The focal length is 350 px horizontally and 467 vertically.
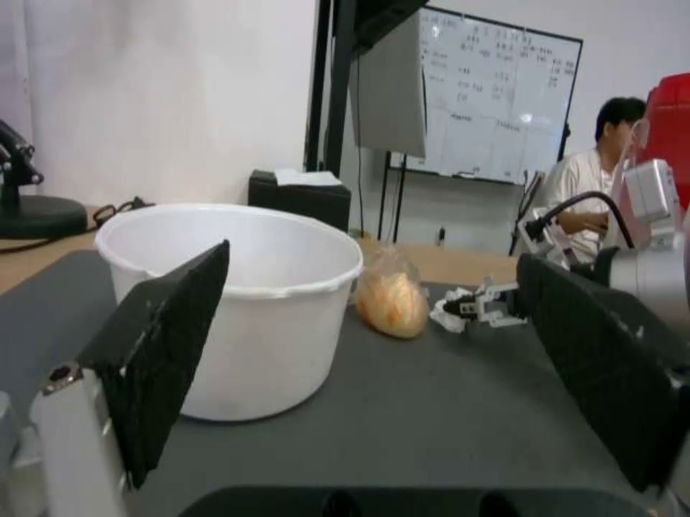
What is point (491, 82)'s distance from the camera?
283.1cm

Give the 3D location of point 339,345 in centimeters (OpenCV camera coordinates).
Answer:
(-0.8, 7.5, 39.3)

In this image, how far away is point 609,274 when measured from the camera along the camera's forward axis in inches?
13.16

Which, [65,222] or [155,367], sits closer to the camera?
[155,367]

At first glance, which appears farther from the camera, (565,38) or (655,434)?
(565,38)

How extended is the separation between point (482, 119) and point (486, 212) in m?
0.693

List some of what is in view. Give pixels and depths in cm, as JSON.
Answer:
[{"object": "white round bowl", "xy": [237, 302], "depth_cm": 23.1}]

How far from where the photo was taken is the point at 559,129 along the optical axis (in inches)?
119.38

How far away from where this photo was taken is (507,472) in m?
0.271

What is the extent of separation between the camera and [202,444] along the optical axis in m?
0.249

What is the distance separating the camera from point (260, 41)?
72.6 centimetres

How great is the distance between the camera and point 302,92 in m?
0.759

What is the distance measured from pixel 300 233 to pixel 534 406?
29.0 cm

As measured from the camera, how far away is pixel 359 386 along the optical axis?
33.5cm

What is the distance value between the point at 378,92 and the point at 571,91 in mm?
2124

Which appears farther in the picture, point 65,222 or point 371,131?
point 371,131

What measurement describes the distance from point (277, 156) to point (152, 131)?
26.1cm

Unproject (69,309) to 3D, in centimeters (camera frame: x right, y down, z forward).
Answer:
(-29.9, 4.3, 36.8)
